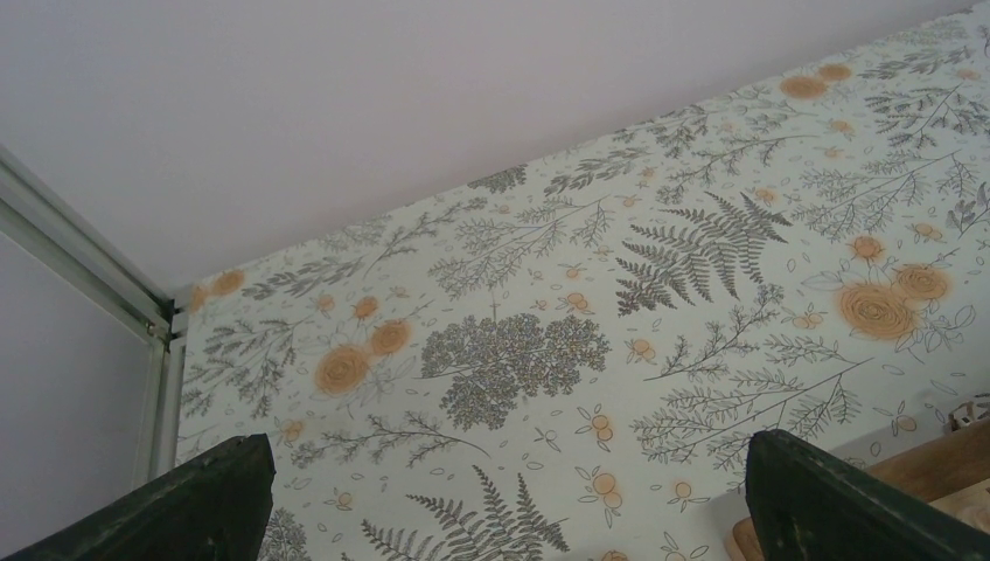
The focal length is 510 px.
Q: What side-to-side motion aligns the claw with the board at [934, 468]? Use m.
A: 0.207 meters right.
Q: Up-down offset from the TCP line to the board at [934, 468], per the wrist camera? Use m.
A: 0.112 meters down.
